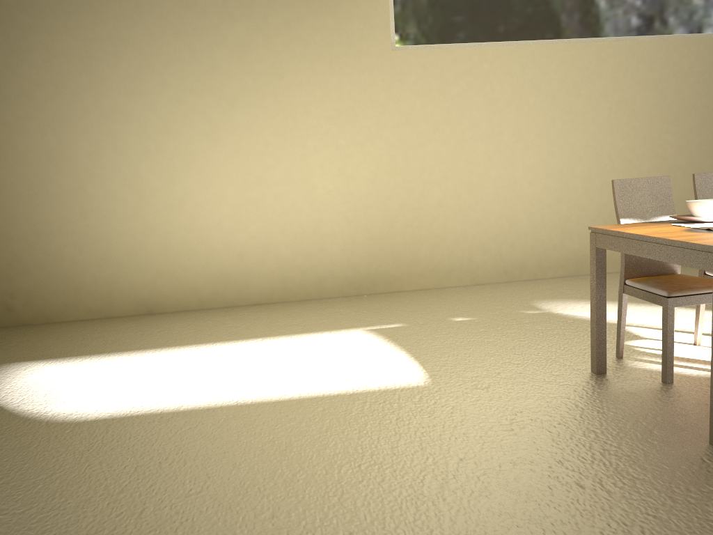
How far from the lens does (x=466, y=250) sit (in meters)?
5.89

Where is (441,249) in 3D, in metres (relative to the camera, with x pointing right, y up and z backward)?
(0.80, 0.17, -5.86)

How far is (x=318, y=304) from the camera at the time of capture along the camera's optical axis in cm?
557

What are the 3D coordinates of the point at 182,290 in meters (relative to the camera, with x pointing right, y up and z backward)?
(-1.58, -0.21, -5.60)

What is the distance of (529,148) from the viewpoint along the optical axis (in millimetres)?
5835

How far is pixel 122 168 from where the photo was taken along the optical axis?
17.7 ft

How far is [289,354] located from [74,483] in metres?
1.76

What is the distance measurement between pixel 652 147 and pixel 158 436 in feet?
17.4

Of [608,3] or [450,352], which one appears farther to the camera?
[608,3]

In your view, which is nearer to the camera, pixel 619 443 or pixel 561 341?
pixel 619 443

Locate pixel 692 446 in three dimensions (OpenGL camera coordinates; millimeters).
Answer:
(1323, -704, -2432)

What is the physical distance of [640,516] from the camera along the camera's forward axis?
6.51 ft

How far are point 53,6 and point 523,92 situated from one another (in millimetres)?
4153

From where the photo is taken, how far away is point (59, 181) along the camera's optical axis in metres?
5.33

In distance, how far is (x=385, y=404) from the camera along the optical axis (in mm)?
3078

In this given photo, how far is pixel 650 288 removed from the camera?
10.4 feet

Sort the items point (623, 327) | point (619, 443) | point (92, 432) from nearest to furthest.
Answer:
point (619, 443), point (92, 432), point (623, 327)

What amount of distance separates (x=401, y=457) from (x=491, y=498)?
456 mm

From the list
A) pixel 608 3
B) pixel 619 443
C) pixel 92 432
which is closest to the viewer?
pixel 619 443

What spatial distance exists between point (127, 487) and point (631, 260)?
2756 mm

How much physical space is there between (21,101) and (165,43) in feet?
4.26

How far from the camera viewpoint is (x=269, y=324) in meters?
4.90
